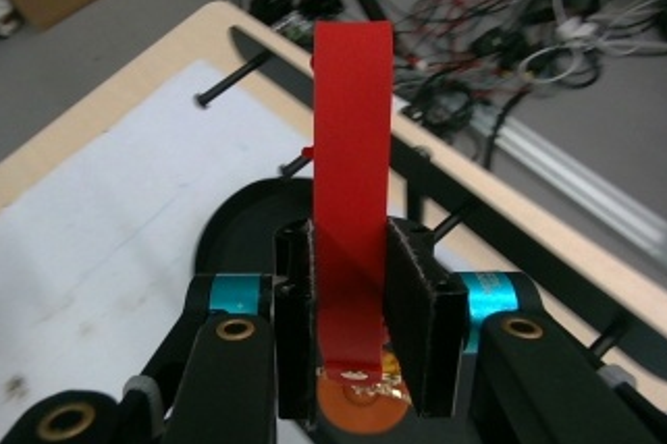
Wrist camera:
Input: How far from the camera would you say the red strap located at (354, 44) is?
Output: 97 mm, roughly.
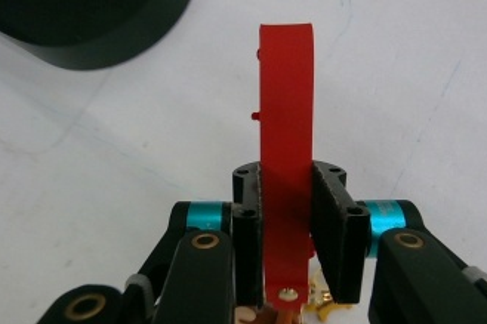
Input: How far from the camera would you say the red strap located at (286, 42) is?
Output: 96 mm, roughly.
